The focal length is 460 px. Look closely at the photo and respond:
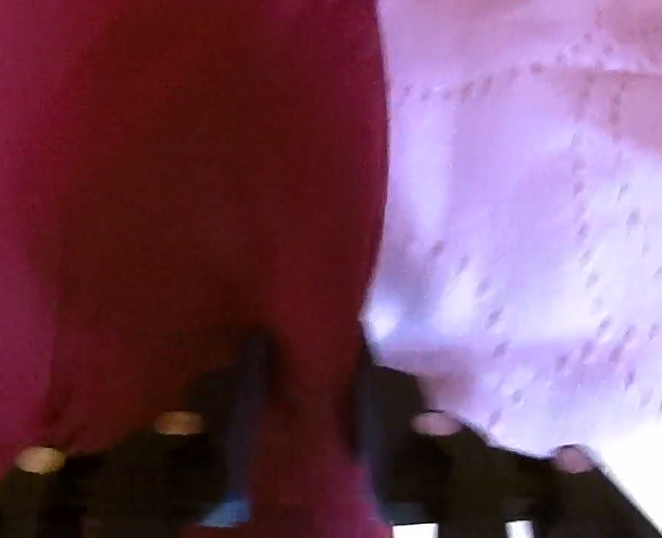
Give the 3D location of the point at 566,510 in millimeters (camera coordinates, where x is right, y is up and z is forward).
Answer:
(39, -41, 62)

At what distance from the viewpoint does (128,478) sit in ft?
0.222

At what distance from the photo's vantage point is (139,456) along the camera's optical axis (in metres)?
0.073

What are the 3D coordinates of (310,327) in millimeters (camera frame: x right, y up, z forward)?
(-5, -15, 120)

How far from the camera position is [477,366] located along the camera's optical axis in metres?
0.127

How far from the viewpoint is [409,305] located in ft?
0.438

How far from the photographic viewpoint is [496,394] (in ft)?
0.406

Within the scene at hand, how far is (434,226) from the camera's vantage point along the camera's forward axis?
0.450 ft

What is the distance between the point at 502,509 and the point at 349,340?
0.064 meters

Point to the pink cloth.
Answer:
[638,146]

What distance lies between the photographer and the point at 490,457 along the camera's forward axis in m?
0.075

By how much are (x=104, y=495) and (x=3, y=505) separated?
0.064 feet

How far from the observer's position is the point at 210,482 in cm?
7.5

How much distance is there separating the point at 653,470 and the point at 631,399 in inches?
1.01
